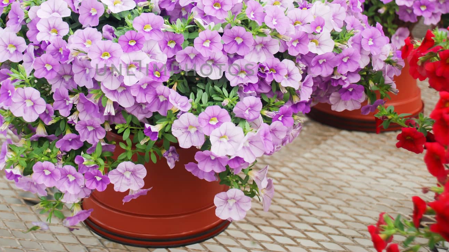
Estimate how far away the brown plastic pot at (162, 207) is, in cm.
111.3
